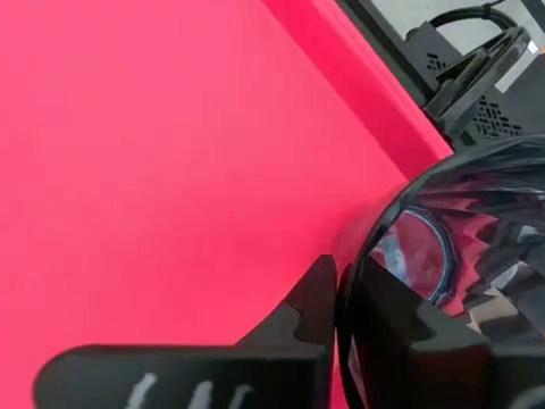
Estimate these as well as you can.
How far off is the spot at (x=348, y=175) from whoever took this picture in centimetres? Roughly is fine.
Answer:
20
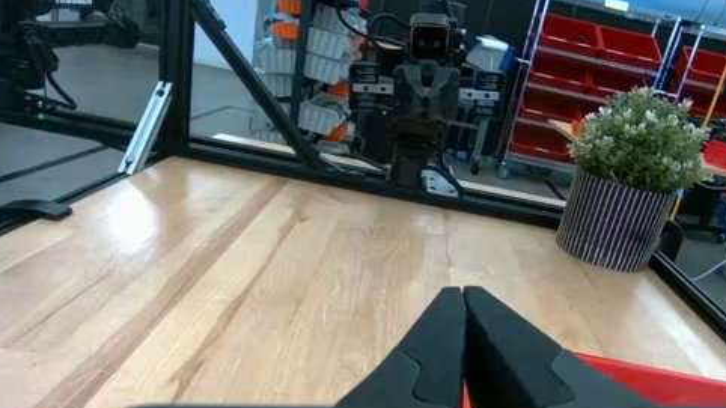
How far off is the spot at (x=558, y=163) from whoever took this picture in centimetres? Roughly is fine.
Answer:
329
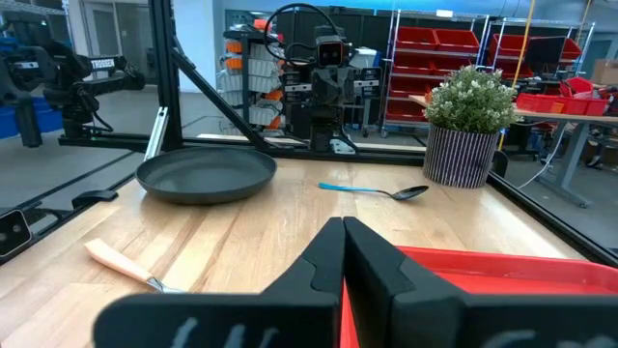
How far off is the spot at (x=577, y=179) from whoever took this picture in centimetres? Roughly is fine.
Answer:
263
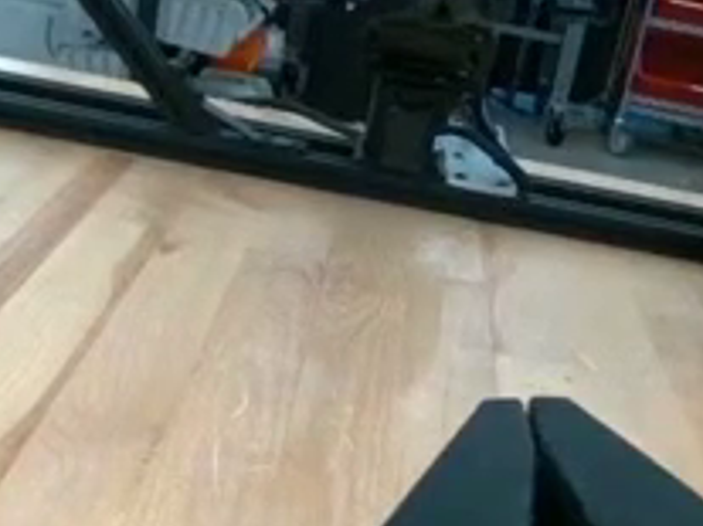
How far off is the spot at (x=263, y=171) from whoever took this picture in centimetres? Roughly is fine.
Answer:
70
